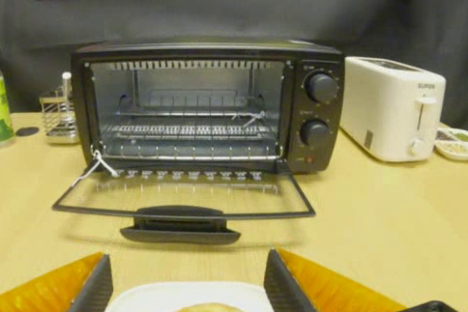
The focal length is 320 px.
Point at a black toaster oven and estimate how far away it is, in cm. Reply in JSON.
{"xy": [205, 113], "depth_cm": 55.0}
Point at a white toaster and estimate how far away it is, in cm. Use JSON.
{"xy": [394, 92], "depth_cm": 39.7}
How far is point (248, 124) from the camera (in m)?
0.503
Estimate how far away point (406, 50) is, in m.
0.729
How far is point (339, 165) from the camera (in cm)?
45.8
